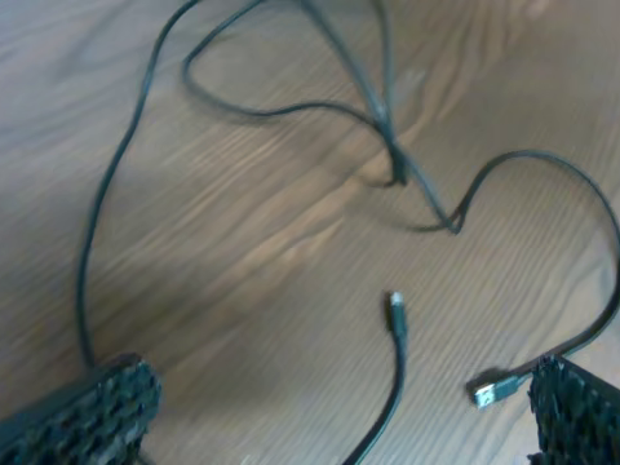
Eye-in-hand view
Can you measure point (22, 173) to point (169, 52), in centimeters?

15.3

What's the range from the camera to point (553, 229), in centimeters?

32.9

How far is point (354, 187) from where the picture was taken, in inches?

12.8

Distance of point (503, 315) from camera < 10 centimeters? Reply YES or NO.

NO

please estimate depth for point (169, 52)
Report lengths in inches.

14.5

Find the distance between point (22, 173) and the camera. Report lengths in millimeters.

298

